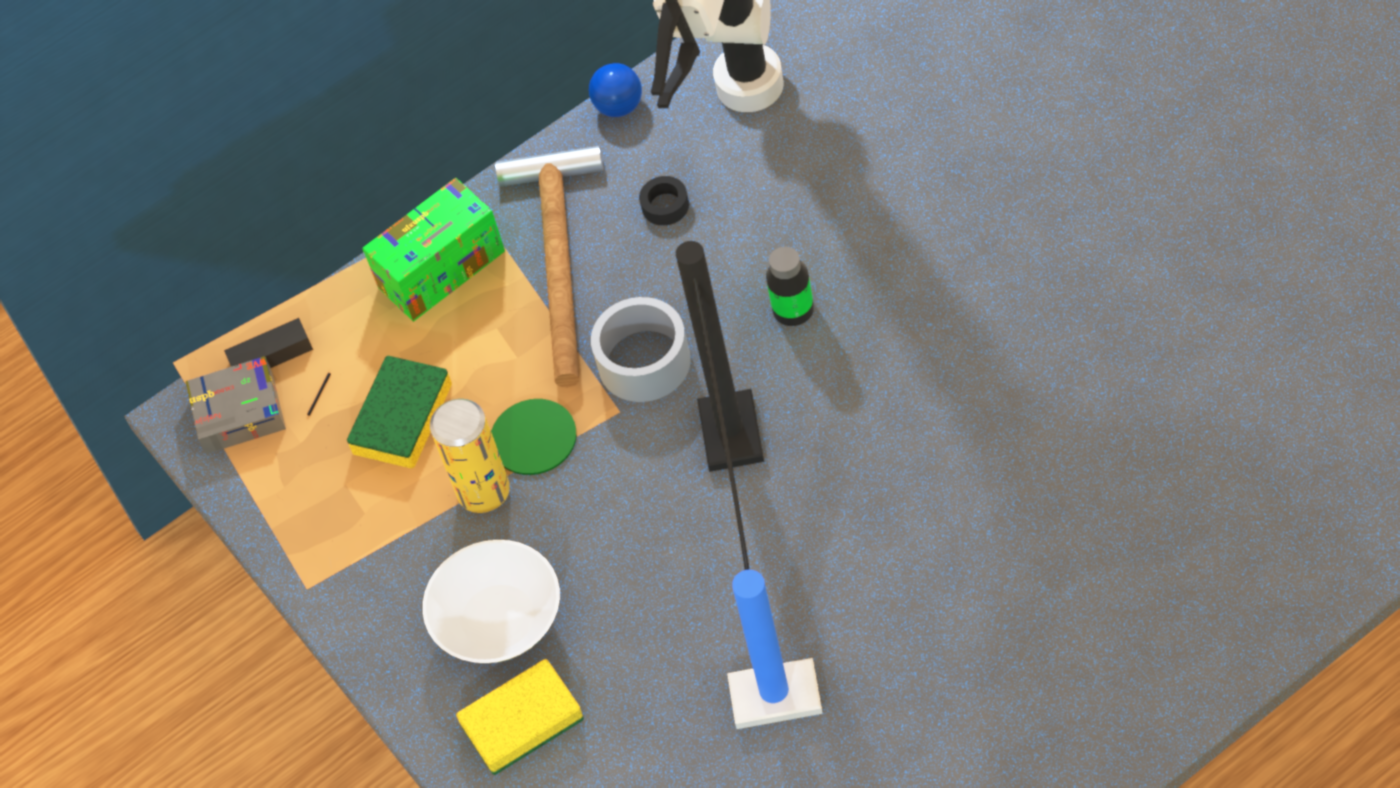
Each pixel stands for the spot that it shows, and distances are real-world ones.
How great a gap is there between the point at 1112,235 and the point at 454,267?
2.192 feet

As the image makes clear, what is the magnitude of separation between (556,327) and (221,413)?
13.63 inches

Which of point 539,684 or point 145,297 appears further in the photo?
point 145,297

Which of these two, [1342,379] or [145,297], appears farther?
[145,297]

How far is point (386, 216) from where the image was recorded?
3550 millimetres

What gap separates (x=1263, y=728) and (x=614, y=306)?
1.013 m

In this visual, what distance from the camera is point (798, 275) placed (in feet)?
9.175

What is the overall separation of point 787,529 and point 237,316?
103.2cm

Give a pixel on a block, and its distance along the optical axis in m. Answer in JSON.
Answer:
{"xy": [272, 345], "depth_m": 2.894}

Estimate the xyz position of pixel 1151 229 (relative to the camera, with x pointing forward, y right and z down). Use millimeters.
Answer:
(2858, 454, -165)

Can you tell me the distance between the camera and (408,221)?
2.894 metres

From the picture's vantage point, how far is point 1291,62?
2948 millimetres

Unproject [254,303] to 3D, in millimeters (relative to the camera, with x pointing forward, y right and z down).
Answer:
(3497, -548, -111)

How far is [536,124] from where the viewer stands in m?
3.621

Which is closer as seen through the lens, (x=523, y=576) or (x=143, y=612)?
(x=523, y=576)

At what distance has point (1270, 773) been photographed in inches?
129.69

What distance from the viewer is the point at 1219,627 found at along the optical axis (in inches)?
102.77

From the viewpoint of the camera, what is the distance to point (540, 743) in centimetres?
263.1
